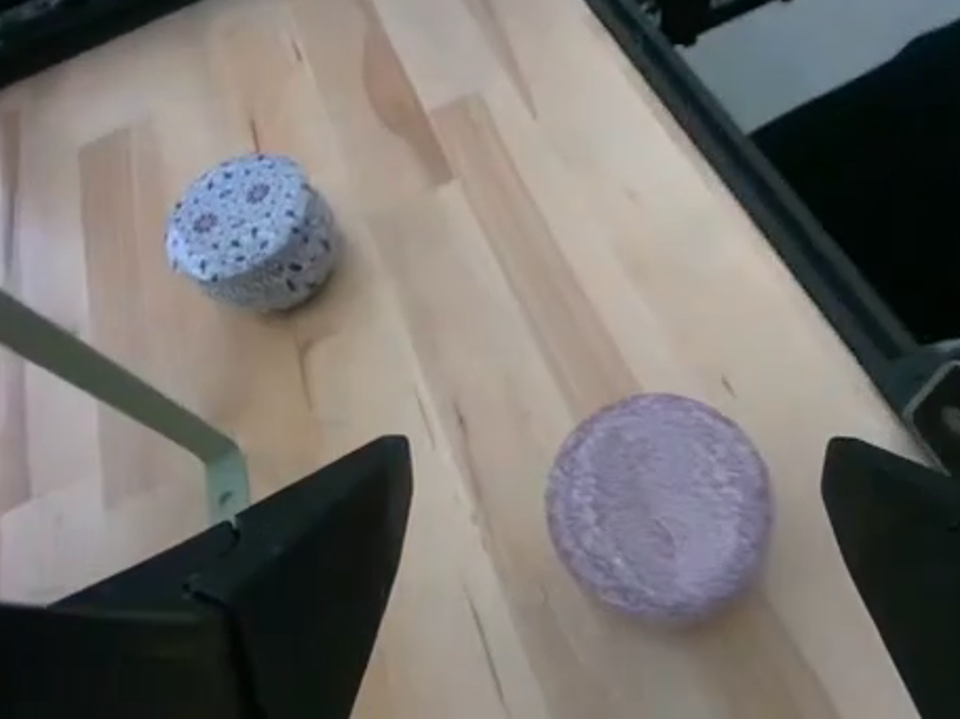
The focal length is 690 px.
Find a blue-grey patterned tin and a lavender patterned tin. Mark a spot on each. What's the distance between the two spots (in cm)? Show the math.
Blue-grey patterned tin: pixel (252, 228), depth ≈ 25.4 cm
Lavender patterned tin: pixel (663, 507), depth ≈ 18.0 cm
Offset in the image plane ≈ 16.6 cm
Depth offset = 25.4 - 18.0 = 7.4 cm
Total distance = √(offset in the image plane² + depth offset²) = √(16.6² + 7.4²) = 18.2 cm
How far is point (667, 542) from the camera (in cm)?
17.6
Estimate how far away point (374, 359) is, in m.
0.26
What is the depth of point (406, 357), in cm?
26.2
